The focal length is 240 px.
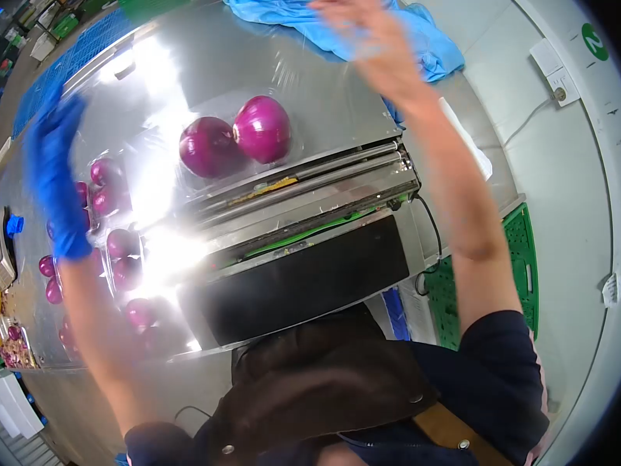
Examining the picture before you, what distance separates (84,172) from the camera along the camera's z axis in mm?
435

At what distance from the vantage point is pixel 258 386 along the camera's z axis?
0.757 feet

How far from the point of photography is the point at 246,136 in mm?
278

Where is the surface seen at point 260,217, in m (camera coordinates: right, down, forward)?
(-0.075, -0.023, 0.355)

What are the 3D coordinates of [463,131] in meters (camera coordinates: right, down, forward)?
(0.461, -0.291, 0.557)

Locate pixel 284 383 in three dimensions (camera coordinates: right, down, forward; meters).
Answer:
(-0.025, 0.167, 0.228)

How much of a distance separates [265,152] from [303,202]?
0.102 metres

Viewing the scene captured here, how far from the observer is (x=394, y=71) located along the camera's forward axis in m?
0.163

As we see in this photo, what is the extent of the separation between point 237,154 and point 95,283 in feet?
1.617

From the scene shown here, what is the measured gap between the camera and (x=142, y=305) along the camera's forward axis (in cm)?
44.0

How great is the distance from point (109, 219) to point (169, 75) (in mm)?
437

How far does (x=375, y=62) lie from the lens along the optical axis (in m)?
0.161

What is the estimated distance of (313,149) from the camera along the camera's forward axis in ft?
1.170

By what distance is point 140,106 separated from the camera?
1.566 feet

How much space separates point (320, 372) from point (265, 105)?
333mm

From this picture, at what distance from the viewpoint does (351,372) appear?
22.6 centimetres
